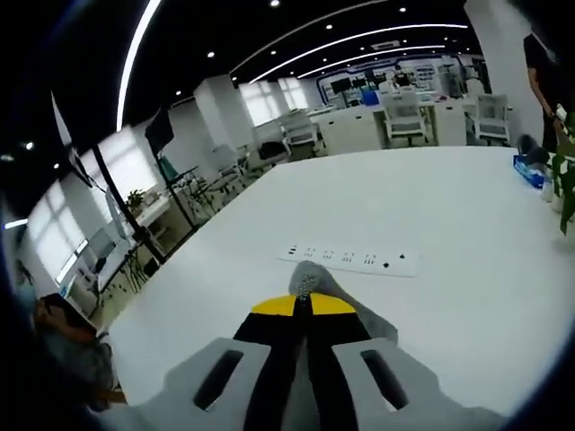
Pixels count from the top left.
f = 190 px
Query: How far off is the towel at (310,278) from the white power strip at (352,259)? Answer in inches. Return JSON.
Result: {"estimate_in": 9.1}
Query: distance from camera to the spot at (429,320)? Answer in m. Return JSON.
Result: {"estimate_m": 0.179}
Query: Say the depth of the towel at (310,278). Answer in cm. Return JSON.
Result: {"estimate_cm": 12.5}
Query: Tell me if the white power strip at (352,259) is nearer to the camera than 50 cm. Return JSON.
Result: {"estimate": true}
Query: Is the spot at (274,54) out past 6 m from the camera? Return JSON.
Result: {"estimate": false}
